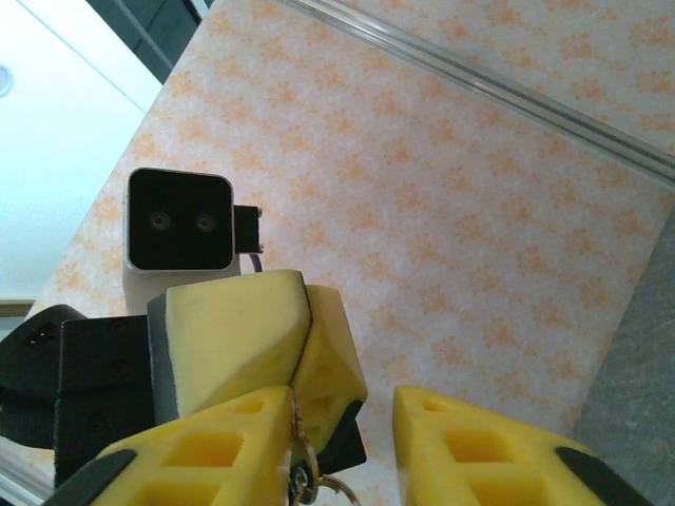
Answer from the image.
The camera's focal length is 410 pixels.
| depth at the point at column 460, row 241 | 75 cm |
| nearer the camera, the point at column 301, row 17 or the point at column 651, row 104 | the point at column 651, row 104 |
| the point at column 239, row 189 depth estimate | 78 cm |
| camera-to-point at column 31, row 417 distance | 19 cm |
| 3D distance between the point at column 460, row 241 and the point at column 239, row 189 | 42 cm |
| the point at column 333, row 159 to the point at column 527, row 229 dist | 38 cm |
